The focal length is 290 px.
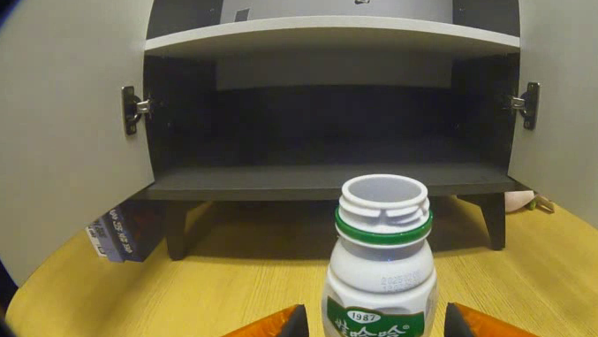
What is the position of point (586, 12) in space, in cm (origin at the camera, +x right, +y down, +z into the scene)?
(10.2, -7.4, 4.8)

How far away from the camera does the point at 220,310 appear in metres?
0.13

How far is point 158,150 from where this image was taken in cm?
16.7

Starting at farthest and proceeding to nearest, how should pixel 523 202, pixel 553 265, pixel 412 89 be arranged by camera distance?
pixel 412 89 > pixel 523 202 > pixel 553 265

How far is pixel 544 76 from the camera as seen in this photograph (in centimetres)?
8.5

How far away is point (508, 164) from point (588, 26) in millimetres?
99

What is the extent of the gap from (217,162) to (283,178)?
0.06 meters

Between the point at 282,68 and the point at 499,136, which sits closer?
the point at 499,136

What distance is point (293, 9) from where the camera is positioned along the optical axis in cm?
27.1

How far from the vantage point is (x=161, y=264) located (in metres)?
0.17

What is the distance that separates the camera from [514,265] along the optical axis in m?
0.12

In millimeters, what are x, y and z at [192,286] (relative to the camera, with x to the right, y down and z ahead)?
(-69, 76, 148)

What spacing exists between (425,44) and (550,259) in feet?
0.58

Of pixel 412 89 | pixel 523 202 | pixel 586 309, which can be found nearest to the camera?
pixel 586 309

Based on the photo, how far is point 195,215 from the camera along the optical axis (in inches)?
8.95

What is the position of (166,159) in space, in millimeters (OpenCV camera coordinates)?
(-92, -7, 178)

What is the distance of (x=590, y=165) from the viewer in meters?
0.06

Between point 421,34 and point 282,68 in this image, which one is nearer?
point 421,34

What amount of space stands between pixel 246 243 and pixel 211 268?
0.109ft

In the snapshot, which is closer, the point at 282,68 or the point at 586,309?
the point at 586,309

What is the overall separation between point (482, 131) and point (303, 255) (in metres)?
0.15

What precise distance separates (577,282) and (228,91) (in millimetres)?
325

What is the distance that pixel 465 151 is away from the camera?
0.17 meters
